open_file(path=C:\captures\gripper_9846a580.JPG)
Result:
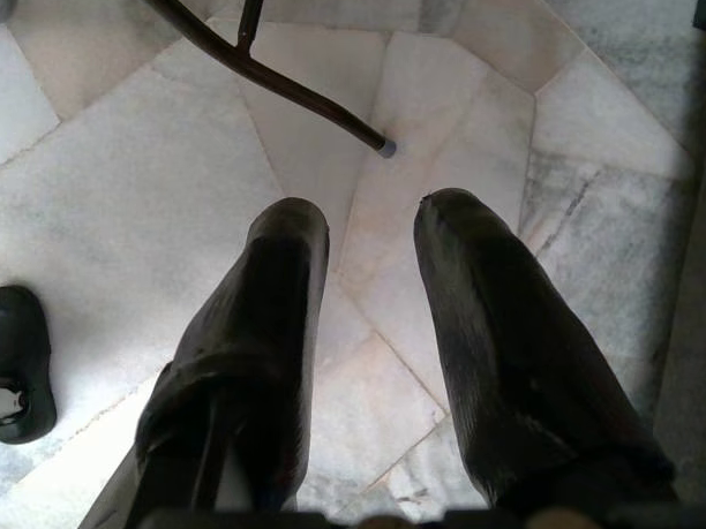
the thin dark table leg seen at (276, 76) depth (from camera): 0.47 metres.
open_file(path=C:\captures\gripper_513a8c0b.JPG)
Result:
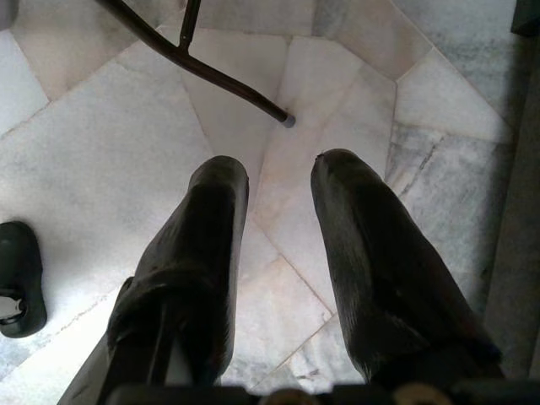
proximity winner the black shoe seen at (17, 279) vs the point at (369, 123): The black shoe seen at (17, 279).
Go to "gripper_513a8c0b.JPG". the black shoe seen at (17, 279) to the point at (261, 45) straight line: 0.59 metres.
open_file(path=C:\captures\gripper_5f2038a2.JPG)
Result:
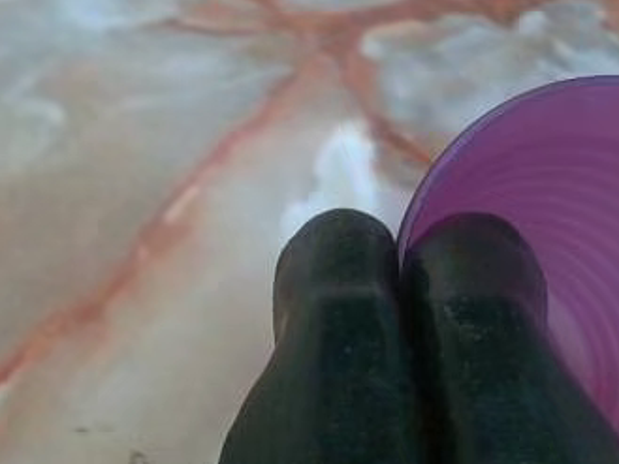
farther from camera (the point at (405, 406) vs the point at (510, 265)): The point at (510, 265).
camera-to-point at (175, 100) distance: 0.21 metres.
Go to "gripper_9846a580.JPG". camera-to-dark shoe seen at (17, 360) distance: 0.55 metres.
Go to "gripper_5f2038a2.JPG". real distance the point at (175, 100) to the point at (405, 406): 0.16 metres.
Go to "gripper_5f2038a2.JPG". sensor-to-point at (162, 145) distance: 0.20 metres.
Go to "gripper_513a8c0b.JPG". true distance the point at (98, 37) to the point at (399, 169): 0.62 metres.
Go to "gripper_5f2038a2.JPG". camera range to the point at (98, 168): 0.20 metres.
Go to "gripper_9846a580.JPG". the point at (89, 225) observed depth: 0.60 metres.
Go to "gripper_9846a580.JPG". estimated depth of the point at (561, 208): 0.68 metres.
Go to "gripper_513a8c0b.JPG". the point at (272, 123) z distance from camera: 0.65 metres.
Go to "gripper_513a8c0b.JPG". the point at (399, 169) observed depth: 0.68 metres.
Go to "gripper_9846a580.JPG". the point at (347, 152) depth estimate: 0.64 metres.
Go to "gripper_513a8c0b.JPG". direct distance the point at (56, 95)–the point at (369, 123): 0.58 metres.
